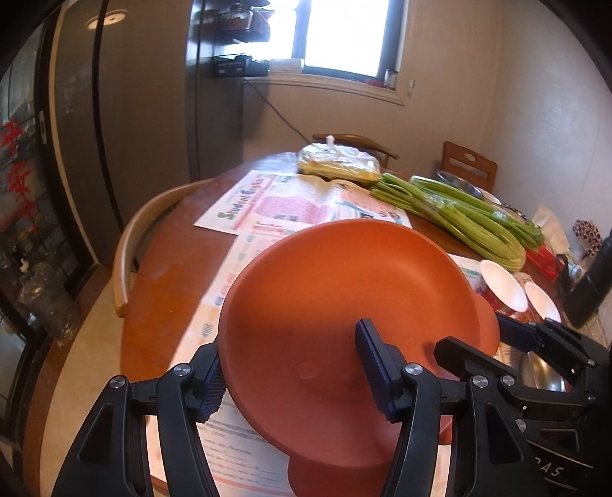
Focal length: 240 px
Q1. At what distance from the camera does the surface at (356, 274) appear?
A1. 6 in

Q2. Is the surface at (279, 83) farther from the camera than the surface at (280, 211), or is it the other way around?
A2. the surface at (279, 83)

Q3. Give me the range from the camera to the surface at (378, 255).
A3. 6 in

